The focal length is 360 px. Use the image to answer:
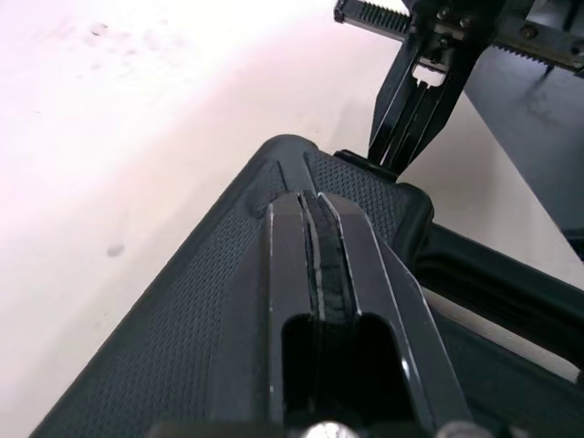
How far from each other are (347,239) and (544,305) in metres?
0.09

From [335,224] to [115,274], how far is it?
14.6cm

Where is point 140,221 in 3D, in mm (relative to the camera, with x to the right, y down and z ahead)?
(-85, 2, 199)

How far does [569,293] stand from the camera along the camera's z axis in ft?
0.39

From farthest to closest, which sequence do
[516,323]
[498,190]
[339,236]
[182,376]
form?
1. [498,190]
2. [516,323]
3. [182,376]
4. [339,236]

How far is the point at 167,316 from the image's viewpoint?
0.326 feet

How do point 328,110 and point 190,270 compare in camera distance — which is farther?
point 328,110

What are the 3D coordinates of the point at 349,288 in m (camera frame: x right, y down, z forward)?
(0.010, 0.012, 0.061)

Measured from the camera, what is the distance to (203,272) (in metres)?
0.11

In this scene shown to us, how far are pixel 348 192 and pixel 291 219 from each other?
55 millimetres

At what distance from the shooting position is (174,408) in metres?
0.09

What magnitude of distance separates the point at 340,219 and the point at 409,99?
0.388ft

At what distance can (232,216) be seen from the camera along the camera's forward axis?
119 mm

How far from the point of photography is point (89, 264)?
0.18 metres

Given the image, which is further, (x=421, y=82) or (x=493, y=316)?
(x=421, y=82)

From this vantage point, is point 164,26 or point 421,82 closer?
point 421,82

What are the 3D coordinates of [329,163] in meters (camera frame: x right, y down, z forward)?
(0.014, -0.020, 0.134)

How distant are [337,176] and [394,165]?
2.01 inches

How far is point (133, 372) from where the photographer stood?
0.09m

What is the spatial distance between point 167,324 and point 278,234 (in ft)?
0.17

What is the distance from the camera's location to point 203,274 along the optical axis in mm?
106

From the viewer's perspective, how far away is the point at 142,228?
196 mm

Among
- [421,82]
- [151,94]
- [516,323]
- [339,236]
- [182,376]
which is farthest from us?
[151,94]
